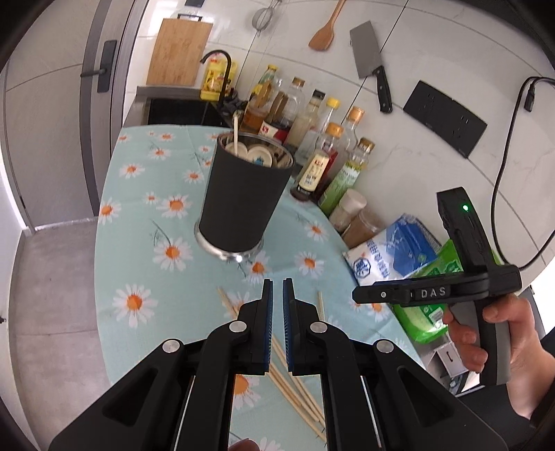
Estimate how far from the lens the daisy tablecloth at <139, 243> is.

27.5 centimetres

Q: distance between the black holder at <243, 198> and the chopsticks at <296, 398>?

25.8 centimetres

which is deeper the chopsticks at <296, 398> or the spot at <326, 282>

the spot at <326, 282>

